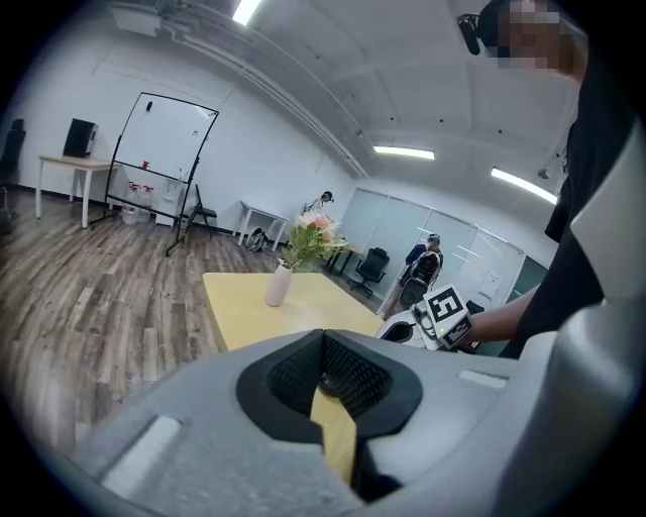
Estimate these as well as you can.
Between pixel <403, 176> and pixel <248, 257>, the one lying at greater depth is pixel <403, 176>.
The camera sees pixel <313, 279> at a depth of 2.5 ft.
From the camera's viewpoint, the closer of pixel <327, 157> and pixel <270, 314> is pixel <270, 314>.
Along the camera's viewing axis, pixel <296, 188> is 11.4 ft out.
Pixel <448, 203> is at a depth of 8.9 ft.
